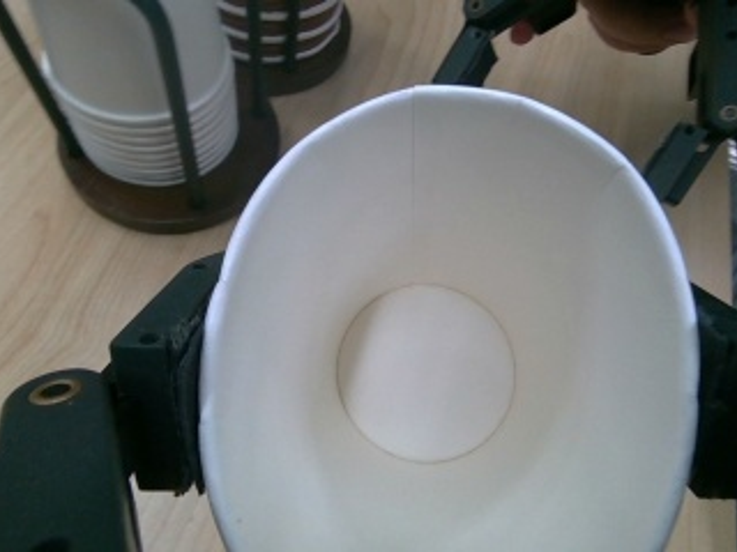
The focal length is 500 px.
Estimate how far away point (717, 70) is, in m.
0.15
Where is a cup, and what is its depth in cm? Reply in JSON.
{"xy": [434, 346], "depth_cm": 13.4}
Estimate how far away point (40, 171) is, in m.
0.24
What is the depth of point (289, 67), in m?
0.28
